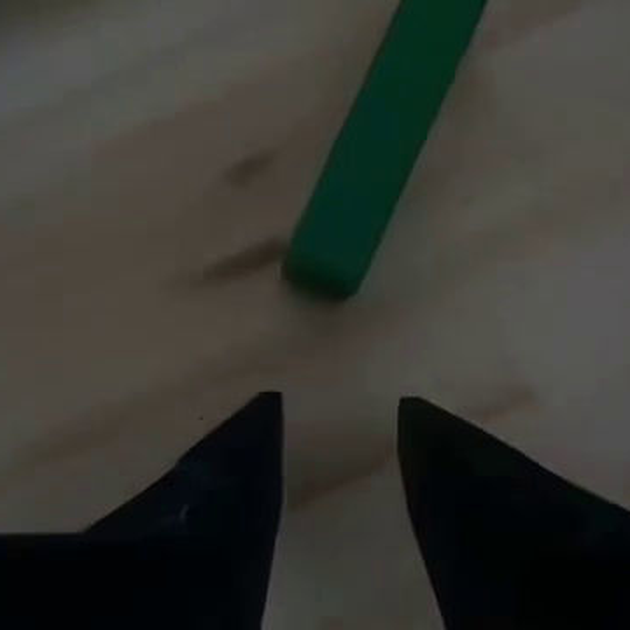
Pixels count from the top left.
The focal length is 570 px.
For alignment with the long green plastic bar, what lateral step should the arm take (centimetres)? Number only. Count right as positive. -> 0.9
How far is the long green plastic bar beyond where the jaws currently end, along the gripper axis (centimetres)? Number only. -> 2.5
